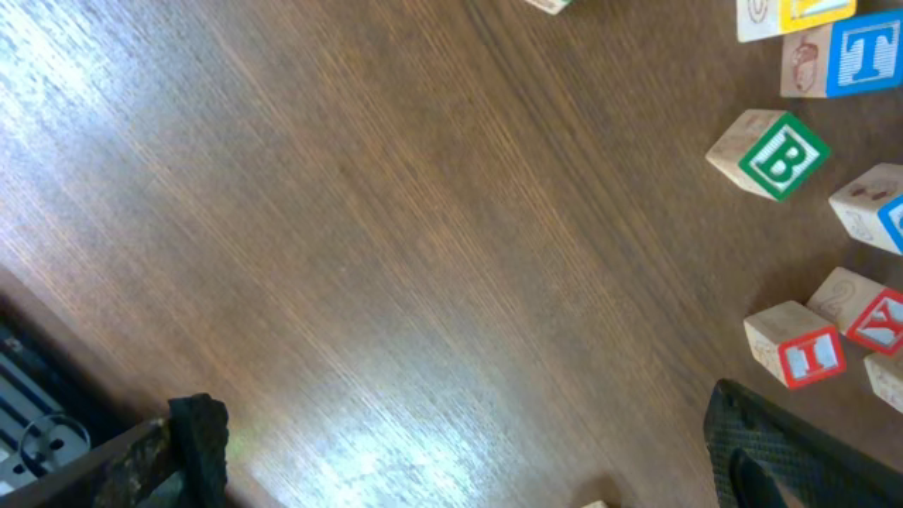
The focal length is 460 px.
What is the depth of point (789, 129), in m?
0.204
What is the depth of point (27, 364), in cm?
28.2
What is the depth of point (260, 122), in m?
0.241
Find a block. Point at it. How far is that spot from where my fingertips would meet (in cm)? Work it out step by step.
Where the fingertips would meet: at (447, 417), depth ≈ 9.5 cm
Block: at (769, 153), depth ≈ 20.8 cm
Forward = object depth - fingertip depth = 20.8 - 9.5 = 11.3 cm
Right of the fingertips ≈ 14.6 cm
Down from the fingertips ≈ -8.1 cm
Distance = √(forward² + right² + down²) = √(11.3² + 14.6² + (-8.1)²) = 20.2 cm
